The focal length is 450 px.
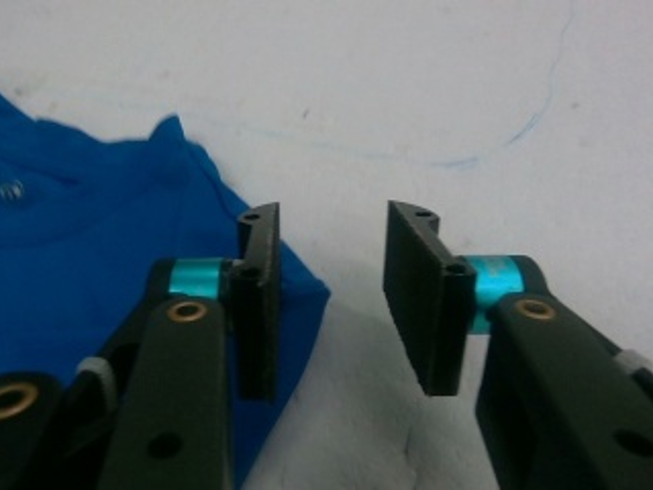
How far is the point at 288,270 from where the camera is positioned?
11.8 centimetres

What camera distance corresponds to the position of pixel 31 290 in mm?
135

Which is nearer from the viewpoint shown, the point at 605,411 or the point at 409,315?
the point at 605,411

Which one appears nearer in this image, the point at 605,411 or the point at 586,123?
the point at 605,411

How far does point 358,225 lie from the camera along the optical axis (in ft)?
0.43

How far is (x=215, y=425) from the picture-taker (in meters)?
0.05

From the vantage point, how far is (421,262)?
0.271 feet

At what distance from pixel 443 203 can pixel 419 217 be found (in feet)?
0.13

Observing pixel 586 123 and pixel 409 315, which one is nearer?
pixel 409 315

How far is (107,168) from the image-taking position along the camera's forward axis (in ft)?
0.51

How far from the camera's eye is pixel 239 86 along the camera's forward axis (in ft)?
0.58

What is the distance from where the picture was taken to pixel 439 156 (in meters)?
0.14

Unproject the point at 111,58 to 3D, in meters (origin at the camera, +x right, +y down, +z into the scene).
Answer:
(-0.106, -0.092, 0.209)

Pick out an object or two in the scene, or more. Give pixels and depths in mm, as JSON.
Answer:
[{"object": "shirt", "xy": [11, 254], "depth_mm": 144}]

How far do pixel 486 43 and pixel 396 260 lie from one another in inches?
4.43

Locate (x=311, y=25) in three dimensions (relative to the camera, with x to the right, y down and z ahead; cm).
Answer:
(-0.7, -9.6, 19.3)

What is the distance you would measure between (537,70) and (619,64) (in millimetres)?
24

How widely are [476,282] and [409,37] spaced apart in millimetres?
135
